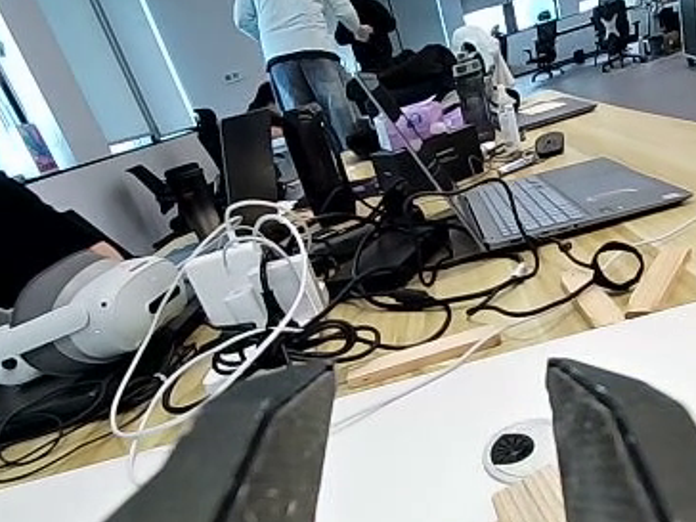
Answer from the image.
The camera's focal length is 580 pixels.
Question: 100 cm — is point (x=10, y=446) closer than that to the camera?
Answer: yes

